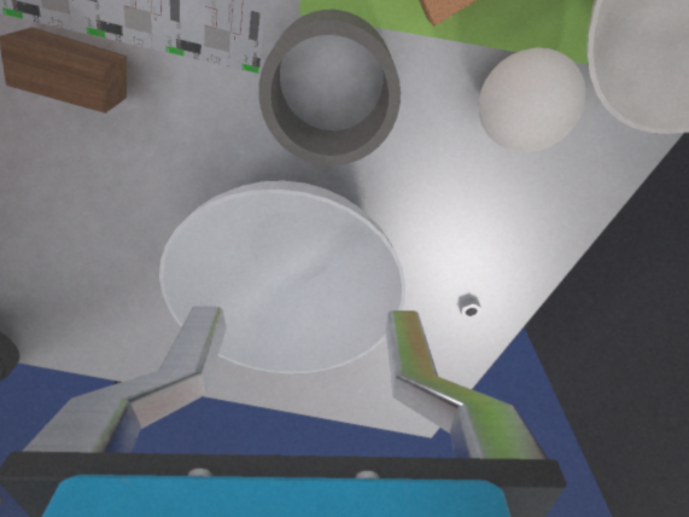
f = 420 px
**Need the left-right offset of the bowl at 285,276 wrt the fingertips.
(a) right: 4.7 centimetres
(b) left: 4.7 centimetres**
b

**Need the left-right offset of the ball at 532,99 wrt the fingertips.
(a) left: 12.7 centimetres
(b) right: 12.7 centimetres**
b

**Need the left-right offset of the bowl at 664,45 wrt the fingertips.
(a) left: 23.5 centimetres
(b) right: 23.5 centimetres**
b

